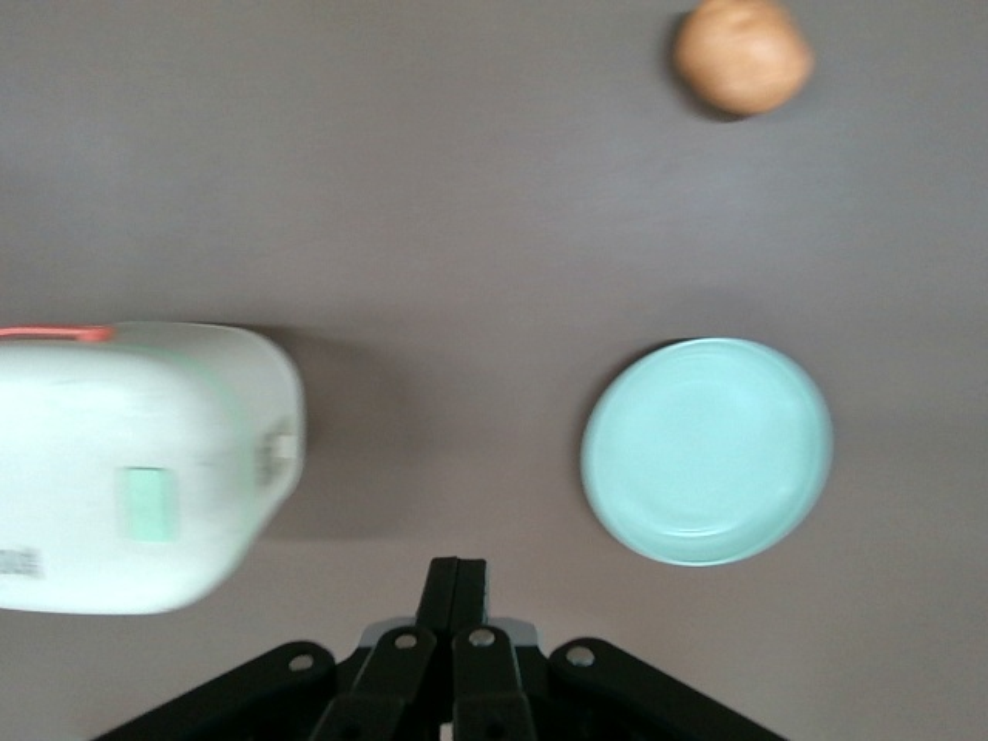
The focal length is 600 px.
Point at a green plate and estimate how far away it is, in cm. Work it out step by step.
Position in the image: (707, 440)
Edges: (582, 451), (831, 451)
Size in pixels = 831 - 582 = 249 px
Actual size: about 21.0 cm
Distance = focal length * actual size / size in pixels = 600 * 21.0 / 249 = 50.6 cm
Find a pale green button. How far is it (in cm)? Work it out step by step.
Position in the image: (148, 487)
Edges: (124, 504), (175, 504)
Size in pixels = 175 - 124 = 51 px
Actual size: about 2.8 cm
Distance = focal length * actual size / size in pixels = 600 * 2.8 / 51 = 32.9 cm
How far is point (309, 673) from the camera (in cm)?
10.0
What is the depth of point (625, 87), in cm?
45.5
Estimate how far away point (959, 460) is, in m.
0.519
